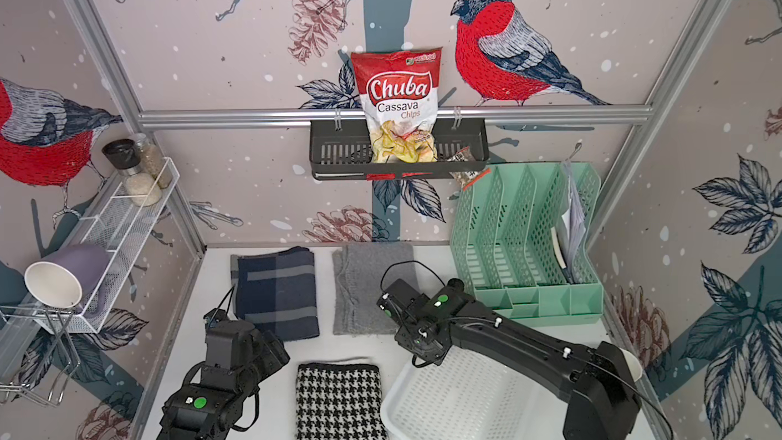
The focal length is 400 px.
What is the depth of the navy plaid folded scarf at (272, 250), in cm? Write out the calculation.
Edge pixels: (232, 254), (311, 247)
Physical size ≈ 22.9 cm
Apparent size = sqrt((311 - 232)^2 + (254 - 247)^2) = 79 px
Depth = focal length * physical size / apparent size = 400 * 22.9 / 79 = 115.9 cm
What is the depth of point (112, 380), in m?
0.885
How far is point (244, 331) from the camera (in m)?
0.581
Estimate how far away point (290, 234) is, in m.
1.256
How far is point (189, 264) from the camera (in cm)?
125.2
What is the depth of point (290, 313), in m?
1.055
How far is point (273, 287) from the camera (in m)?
1.114
